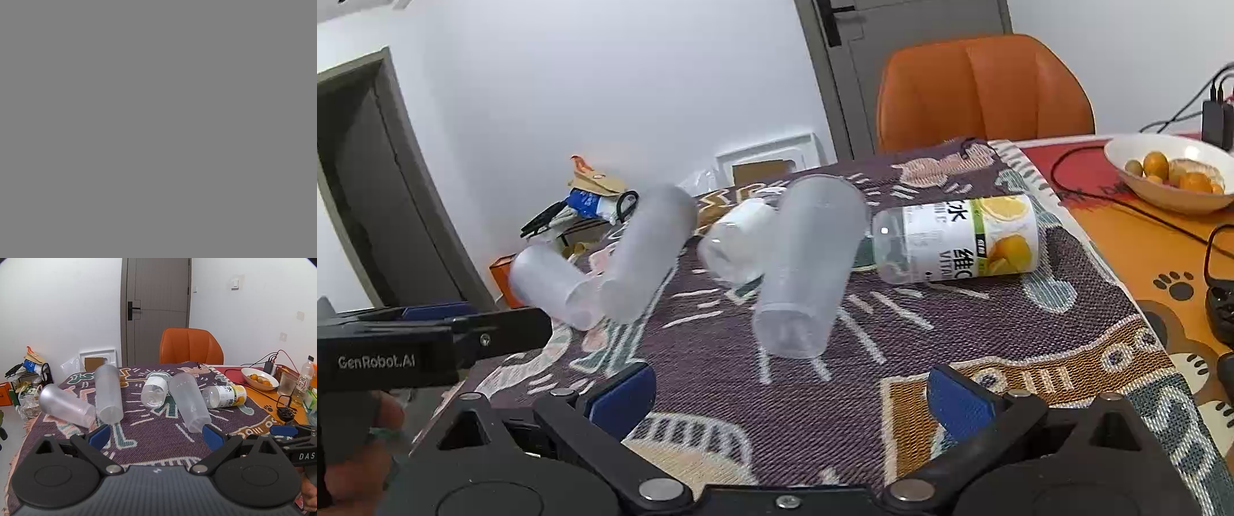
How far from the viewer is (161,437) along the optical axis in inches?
12.06

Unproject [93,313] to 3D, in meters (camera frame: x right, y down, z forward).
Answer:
(-0.736, -0.896, 1.427)

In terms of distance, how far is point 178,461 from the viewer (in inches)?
9.85

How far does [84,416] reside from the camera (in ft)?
0.938

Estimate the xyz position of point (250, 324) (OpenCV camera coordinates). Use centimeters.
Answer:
(70.9, -51.0, 87.3)

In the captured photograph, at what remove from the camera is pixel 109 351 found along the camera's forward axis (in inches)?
66.75

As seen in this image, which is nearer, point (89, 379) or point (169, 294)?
point (89, 379)

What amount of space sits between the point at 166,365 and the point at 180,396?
343 mm

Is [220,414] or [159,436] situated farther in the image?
[220,414]

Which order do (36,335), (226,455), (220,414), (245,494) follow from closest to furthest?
(245,494) < (226,455) < (220,414) < (36,335)

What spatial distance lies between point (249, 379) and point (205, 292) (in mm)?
1285

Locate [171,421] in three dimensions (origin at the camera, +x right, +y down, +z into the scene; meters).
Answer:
(0.033, 0.074, 0.350)

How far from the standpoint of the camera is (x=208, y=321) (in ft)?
4.545

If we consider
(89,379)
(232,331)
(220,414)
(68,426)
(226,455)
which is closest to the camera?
(226,455)

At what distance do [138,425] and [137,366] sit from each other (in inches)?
14.86

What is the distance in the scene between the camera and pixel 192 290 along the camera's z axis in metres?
1.534

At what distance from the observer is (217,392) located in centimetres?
36.7

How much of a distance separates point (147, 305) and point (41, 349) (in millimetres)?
1445

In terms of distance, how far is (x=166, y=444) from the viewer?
28.9 cm

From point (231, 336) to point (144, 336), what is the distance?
3.393 feet

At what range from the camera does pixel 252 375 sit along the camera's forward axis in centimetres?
57.1

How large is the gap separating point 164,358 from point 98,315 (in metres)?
1.176

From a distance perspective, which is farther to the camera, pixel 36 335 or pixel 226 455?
pixel 36 335
